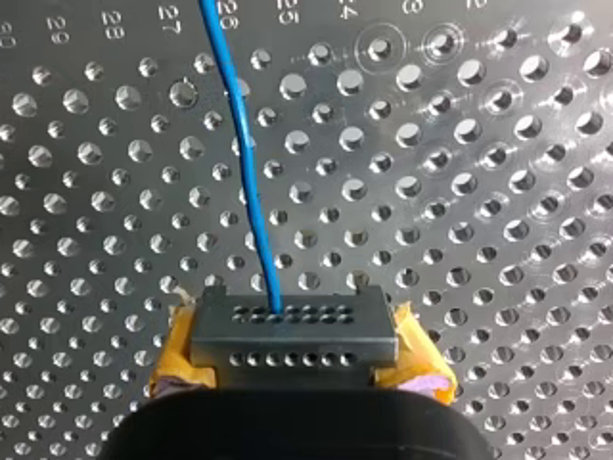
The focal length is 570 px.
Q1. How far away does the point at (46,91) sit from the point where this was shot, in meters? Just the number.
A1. 0.208

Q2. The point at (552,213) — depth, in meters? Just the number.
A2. 0.220

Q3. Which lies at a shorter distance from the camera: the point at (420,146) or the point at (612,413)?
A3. point at (420,146)

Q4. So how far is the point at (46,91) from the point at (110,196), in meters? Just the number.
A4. 0.045

